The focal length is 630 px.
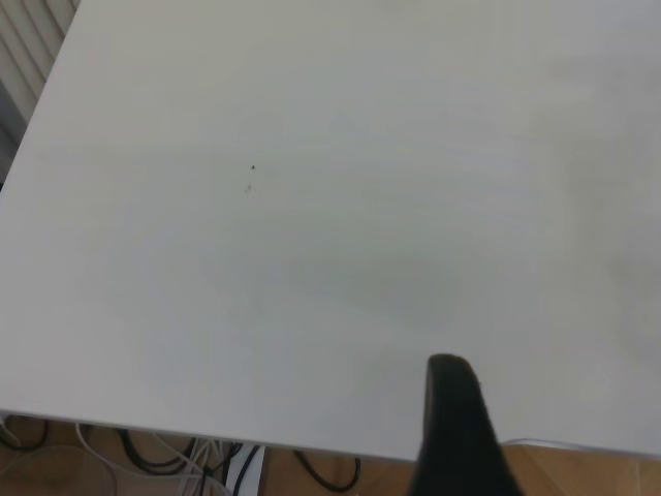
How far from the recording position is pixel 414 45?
61.8 cm

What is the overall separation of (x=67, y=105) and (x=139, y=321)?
0.785ft

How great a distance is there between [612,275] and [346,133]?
255 mm

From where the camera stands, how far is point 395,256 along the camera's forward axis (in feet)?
1.71

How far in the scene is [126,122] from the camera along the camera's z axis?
593mm

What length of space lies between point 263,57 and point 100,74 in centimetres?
15.9

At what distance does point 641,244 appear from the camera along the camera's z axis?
1.692ft

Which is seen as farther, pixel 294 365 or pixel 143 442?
pixel 143 442

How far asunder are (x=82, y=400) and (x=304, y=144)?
11.08 inches

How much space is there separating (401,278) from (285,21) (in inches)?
11.92

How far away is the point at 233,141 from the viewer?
579mm

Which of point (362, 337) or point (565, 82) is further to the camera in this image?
point (565, 82)

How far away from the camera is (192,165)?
0.57 m

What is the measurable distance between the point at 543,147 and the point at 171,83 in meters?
0.35

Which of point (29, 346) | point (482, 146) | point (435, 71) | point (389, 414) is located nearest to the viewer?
point (389, 414)

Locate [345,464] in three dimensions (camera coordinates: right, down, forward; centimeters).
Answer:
(1.5, 40.2, 121.9)

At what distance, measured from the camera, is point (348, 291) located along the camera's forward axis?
509 mm

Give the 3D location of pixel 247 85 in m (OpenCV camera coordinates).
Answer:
(-0.086, -0.163, 0.606)

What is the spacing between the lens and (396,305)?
0.50 metres

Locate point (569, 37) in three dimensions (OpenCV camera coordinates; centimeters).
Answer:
(22.3, -21.0, 61.4)

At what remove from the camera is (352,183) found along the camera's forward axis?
0.55 meters

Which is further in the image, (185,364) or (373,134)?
(373,134)

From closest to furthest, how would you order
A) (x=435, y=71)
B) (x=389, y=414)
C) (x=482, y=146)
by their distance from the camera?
(x=389, y=414) < (x=482, y=146) < (x=435, y=71)
